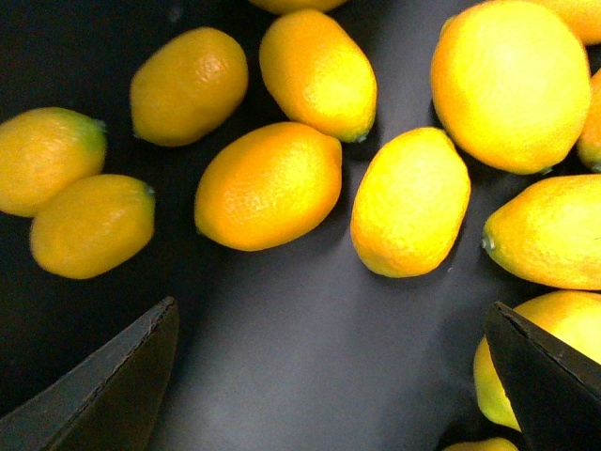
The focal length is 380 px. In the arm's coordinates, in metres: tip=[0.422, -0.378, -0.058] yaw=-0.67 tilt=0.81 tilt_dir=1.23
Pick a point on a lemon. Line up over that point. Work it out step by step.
Lemon: pixel (411, 197)
Where the gripper would land: (380, 317)
Gap right in the picture ≈ 0.021 m
Gap up in the picture ≈ 0.052 m
Picture right, in the arm's axes = (cos(yaw), sin(yaw)) = (cos(-0.67), sin(-0.67)) = (0.784, -0.621)
Picture up, in the arm's axes = (-sin(yaw), cos(yaw)) = (0.621, 0.784)
Move = gap right × picture right + gap up × picture up = 0.021 × (0.784, -0.621) + 0.052 × (0.621, 0.784) = (0.049, 0.028) m
New position = tip + move = (0.422, -0.378) + (0.049, 0.028) = (0.471, -0.350) m
Distance to move = √(0.049² + 0.028²) = 0.056 m
Lined up before the move (within 0.02 m)? 0.056 ≥ 0.02, so no
